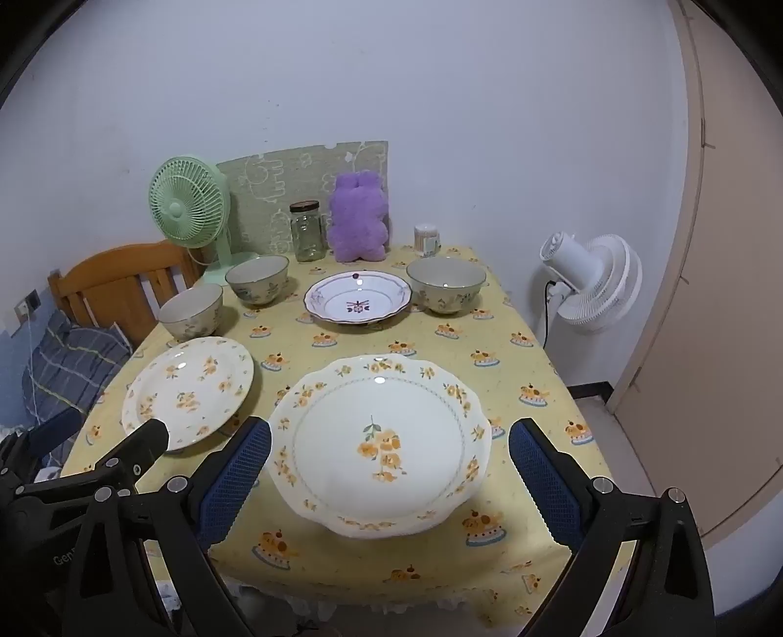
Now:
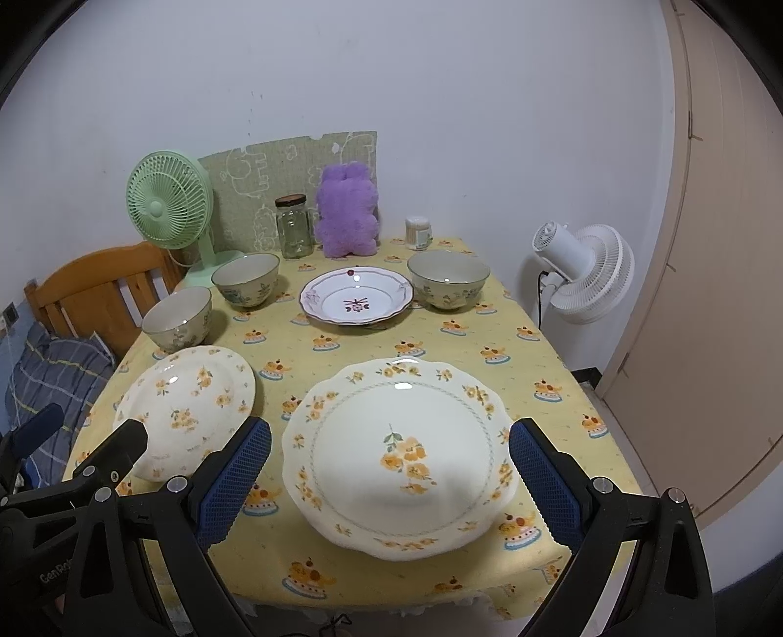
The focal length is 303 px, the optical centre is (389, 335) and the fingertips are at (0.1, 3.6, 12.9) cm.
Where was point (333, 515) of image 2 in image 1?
[305, 491]
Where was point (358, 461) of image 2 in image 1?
[337, 447]
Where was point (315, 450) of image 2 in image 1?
[299, 433]
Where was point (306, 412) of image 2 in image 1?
[294, 398]
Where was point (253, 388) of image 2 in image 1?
[251, 375]
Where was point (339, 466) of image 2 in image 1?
[318, 449]
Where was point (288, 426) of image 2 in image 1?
[276, 409]
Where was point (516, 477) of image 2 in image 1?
[482, 473]
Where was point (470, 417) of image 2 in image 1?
[447, 413]
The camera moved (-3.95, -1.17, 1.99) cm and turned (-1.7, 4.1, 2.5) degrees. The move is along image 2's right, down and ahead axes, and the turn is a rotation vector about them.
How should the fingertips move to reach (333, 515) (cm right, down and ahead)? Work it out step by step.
Same point in image 1: (305, 491)
Lens distortion: too large to triangulate
Depth ≈ 20.9 cm
Right of the camera ≈ -4.4 cm
Down from the camera ≈ 14.4 cm
Offset = (right, down, depth) − fingertips = (-4.4, 14.4, 20.9) − (0.1, 3.6, 12.9) = (-4.5, 10.8, 8.0) cm
Would closing now pinch that exact spot? no
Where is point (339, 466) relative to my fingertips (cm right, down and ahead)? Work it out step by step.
Same point in image 1: (318, 449)
Lens distortion: small
With the camera's turn undone = (318, 449) rotated by (1.7, -4.1, -2.5) degrees = (301, 444)
Disparity in x = 301 − 339 = -38 px
Pixels from centre = 301 − 389 = -88 px
Depth = (focal length × move right − pixels from centre × move ahead) / disparity = (303 × (-3.95) − (-88) × 1.99) / (-38) = (-1196.85 − (-175.12)) / (-38) = -1021.73 / (-38) = 26.9 cm
Right of the camera ≈ -4.8 cm
Down from the camera ≈ 12.5 cm
Offset = (right, down, depth) − fingertips = (-4.8, 12.5, 26.9) − (0.1, 3.6, 12.9) = (-4.9, 8.9, 14.0) cm
Would closing now pinch that exact spot? no
